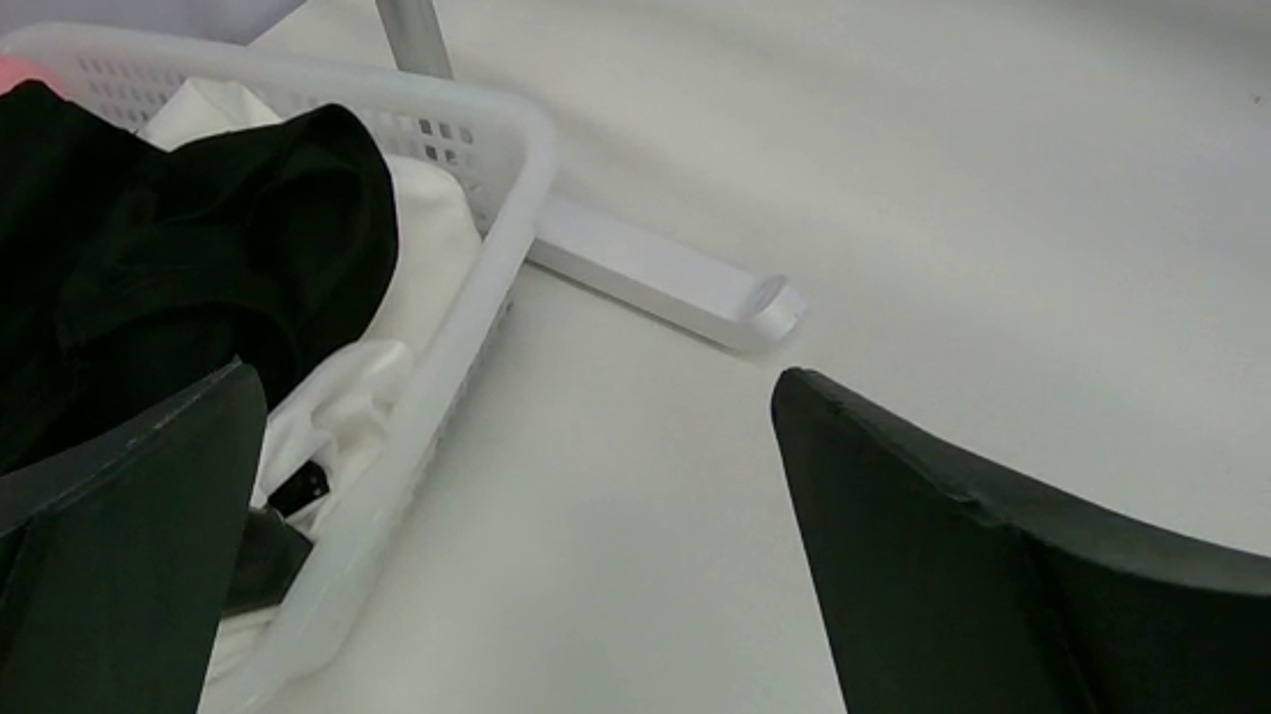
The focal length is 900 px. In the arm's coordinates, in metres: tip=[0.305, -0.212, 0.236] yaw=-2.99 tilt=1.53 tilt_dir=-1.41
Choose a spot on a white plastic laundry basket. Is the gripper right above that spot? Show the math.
White plastic laundry basket: at (484, 134)
Where the gripper would land: (662, 709)
Error right in the picture ≈ -0.048 m
Error up in the picture ≈ 0.205 m
Picture right, in the arm's axes = (cos(yaw), sin(yaw)) = (cos(-2.99), sin(-2.99)) = (-0.989, -0.151)
Picture up, in the arm's axes = (-sin(yaw), cos(yaw)) = (0.151, -0.989)
Move = error right · picture right + error up · picture up = -0.048 · (-0.989, -0.151) + 0.205 · (0.151, -0.989) = (0.078, -0.195) m
Target = tip + move = (0.305, -0.212) + (0.078, -0.195) = (0.383, -0.407) m
Length of the move = √(0.078² + (-0.195)²) = 0.210 m
Lined up (within 0.02 m)? 0.210 ≥ 0.02, so no
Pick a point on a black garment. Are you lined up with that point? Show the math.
Black garment: at (132, 266)
Where the gripper would land: (662, 709)
Error right in the picture ≈ -0.137 m
Error up in the picture ≈ 0.095 m
Picture right, in the arm's axes = (cos(yaw), sin(yaw)) = (cos(-2.99), sin(-2.99)) = (-0.989, -0.151)
Picture up, in the arm's axes = (-sin(yaw), cos(yaw)) = (0.151, -0.989)
Move = error right · picture right + error up · picture up = -0.137 · (-0.989, -0.151) + 0.095 · (0.151, -0.989) = (0.150, -0.073) m
Target = tip + move = (0.305, -0.212) + (0.150, -0.073) = (0.455, -0.285) m
Length of the move = √(0.150² + (-0.073)²) = 0.167 m
Lined up (within 0.02 m)? 0.167 ≥ 0.02, so no
